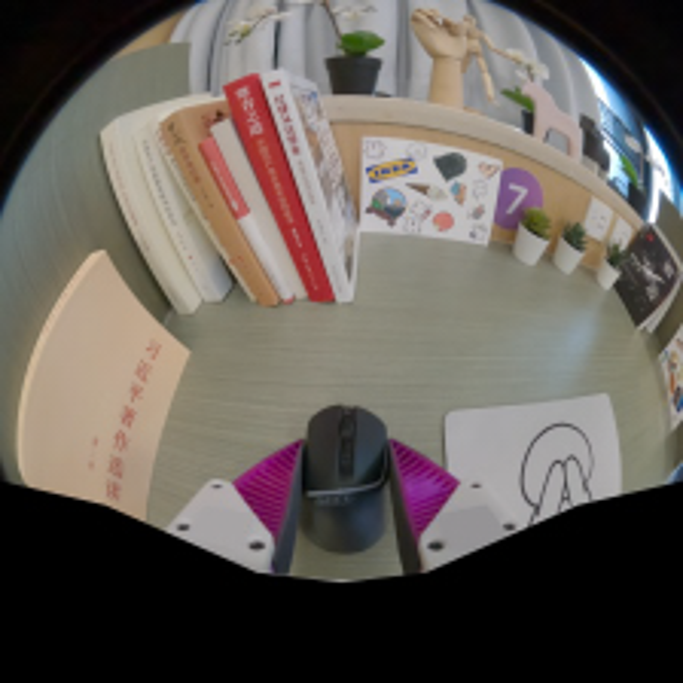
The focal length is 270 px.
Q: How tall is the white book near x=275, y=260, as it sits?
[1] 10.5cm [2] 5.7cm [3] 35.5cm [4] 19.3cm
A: 4
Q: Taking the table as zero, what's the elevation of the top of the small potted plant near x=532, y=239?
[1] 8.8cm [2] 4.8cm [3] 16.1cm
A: 1
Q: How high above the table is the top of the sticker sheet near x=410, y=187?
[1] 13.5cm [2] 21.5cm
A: 1
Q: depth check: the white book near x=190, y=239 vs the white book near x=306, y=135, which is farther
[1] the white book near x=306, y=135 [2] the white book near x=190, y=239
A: 2
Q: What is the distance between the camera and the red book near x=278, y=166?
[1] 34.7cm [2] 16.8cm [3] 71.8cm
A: 2
